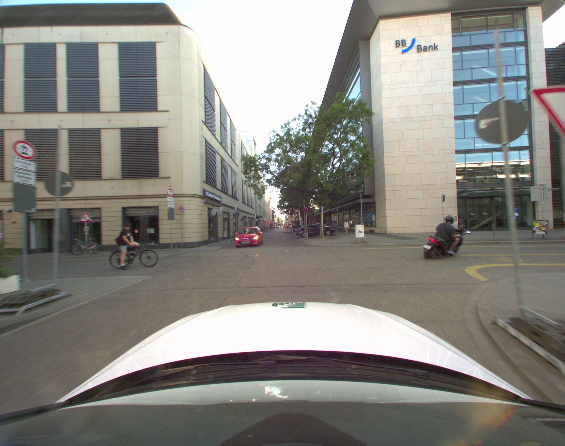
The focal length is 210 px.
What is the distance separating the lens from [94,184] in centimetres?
1696

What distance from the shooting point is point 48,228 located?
17.8m

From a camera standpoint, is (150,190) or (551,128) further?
(150,190)

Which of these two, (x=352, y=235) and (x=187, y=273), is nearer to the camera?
(x=187, y=273)

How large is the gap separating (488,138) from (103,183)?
2245 cm

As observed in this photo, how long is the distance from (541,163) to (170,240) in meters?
34.2

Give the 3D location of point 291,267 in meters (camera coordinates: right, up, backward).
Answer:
(0.18, -1.55, -7.30)

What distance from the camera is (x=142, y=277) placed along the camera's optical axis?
6.91 meters

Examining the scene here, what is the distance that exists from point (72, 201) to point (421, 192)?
100 feet

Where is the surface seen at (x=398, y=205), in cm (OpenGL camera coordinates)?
(1104, 159, -2078)

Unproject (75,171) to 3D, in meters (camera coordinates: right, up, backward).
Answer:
(-17.20, 4.05, -17.20)

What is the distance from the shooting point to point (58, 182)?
512cm

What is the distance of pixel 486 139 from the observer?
3.00 metres

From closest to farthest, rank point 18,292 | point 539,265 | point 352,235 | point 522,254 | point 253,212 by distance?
1. point 18,292
2. point 539,265
3. point 522,254
4. point 352,235
5. point 253,212

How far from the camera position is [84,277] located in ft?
23.2

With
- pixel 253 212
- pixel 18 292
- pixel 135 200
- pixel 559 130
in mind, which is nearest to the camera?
pixel 559 130

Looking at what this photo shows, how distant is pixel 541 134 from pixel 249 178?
2218 centimetres

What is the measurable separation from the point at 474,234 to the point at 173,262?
21477 mm

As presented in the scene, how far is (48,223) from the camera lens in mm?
17813

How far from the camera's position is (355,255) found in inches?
356

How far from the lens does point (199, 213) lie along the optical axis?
58.4 feet

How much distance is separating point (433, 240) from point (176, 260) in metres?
10.5

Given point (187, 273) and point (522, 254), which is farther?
point (522, 254)
